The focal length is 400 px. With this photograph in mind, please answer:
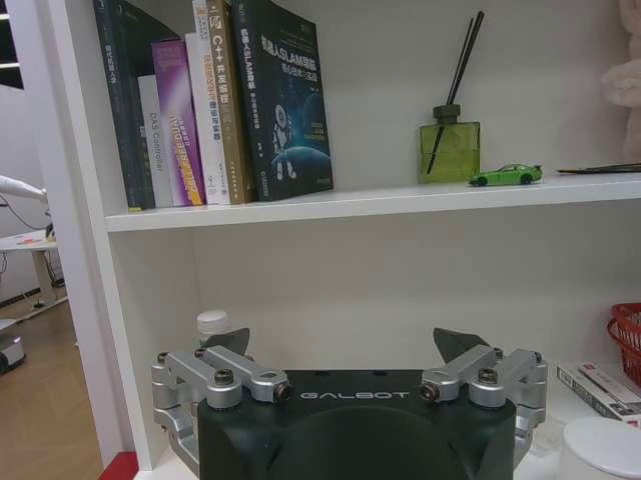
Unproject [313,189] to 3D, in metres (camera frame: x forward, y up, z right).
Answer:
(0.588, 0.084, -0.013)

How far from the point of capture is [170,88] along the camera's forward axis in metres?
0.486

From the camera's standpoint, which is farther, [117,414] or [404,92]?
[117,414]

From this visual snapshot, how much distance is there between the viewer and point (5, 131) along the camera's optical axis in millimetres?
3832

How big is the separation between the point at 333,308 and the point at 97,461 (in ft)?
4.410

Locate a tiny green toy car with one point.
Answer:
(506,175)

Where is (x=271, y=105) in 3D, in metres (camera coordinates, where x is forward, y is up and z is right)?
(0.492, 0.176, -0.063)

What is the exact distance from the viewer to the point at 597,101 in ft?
2.017

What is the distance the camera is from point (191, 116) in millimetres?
492

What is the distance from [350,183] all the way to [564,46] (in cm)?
38.8

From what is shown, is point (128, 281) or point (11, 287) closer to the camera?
point (128, 281)

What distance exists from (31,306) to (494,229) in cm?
439.3

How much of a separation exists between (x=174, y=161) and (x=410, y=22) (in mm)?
416

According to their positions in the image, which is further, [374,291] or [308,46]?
[374,291]

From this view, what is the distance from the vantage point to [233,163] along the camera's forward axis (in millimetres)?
474

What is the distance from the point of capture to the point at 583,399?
602 millimetres

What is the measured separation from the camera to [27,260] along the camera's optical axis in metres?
4.008

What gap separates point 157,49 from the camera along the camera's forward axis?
46.6 centimetres
